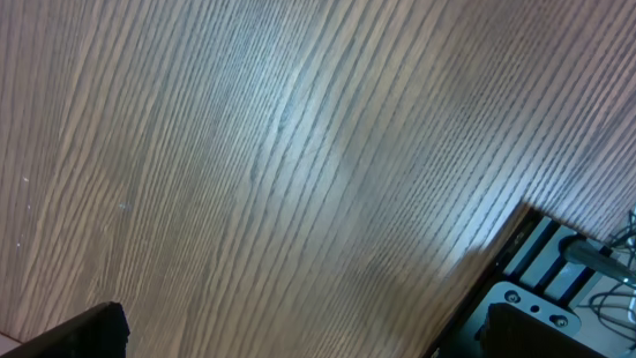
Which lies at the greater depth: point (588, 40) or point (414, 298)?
Point (414, 298).
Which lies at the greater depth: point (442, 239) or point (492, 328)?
Point (442, 239).
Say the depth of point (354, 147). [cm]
Approximately 28.7 centimeters.
